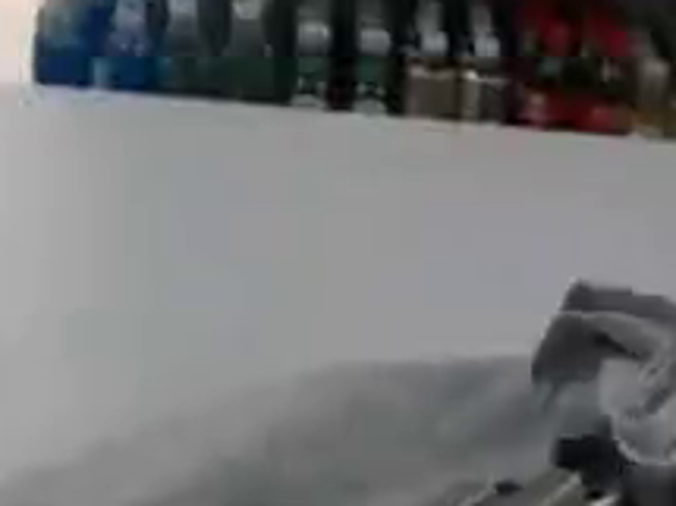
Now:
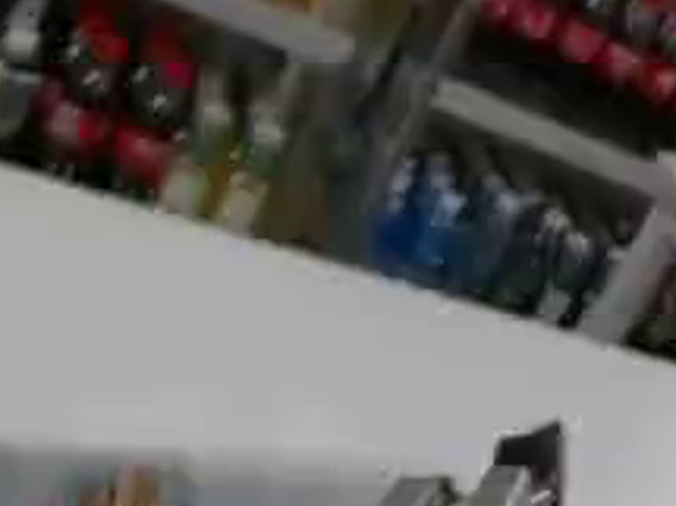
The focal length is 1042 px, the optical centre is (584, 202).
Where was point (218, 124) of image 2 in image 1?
[660, 78]
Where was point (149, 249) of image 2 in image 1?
out of view
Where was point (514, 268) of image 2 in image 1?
out of view
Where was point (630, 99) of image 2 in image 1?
out of view
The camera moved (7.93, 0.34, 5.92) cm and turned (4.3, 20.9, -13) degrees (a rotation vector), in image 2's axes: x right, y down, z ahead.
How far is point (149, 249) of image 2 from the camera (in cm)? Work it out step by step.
In image 1: out of view, so can't triangulate
Estimated depth ~ 46.4 cm
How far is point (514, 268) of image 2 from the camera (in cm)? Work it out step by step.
In image 1: out of view, so can't triangulate
Estimated depth ~ 152.9 cm
